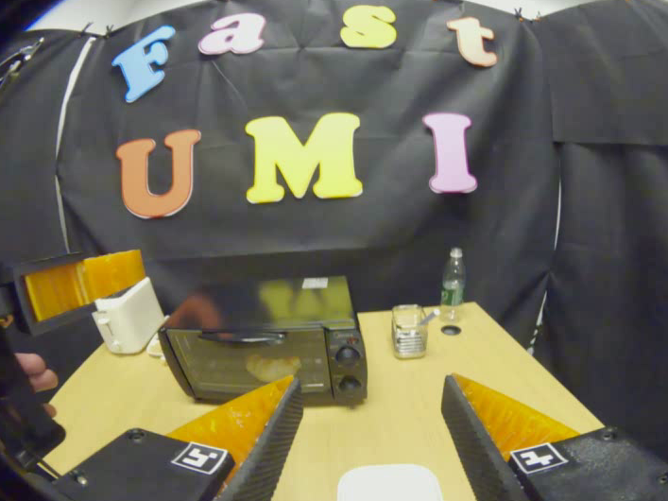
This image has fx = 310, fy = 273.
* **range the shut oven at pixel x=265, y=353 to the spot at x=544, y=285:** 110.2 cm
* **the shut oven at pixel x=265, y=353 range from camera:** 45.5 cm
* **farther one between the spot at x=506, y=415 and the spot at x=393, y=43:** the spot at x=393, y=43
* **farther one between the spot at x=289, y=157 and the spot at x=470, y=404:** the spot at x=289, y=157
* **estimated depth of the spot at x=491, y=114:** 86.9 cm
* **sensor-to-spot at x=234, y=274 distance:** 93.6 cm
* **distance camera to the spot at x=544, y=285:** 100.1 cm
